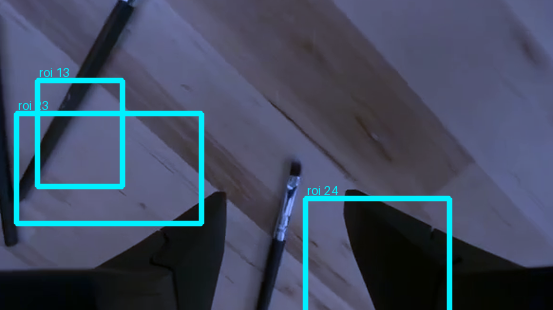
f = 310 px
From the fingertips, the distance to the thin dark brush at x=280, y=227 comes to 3.8 centimetres.
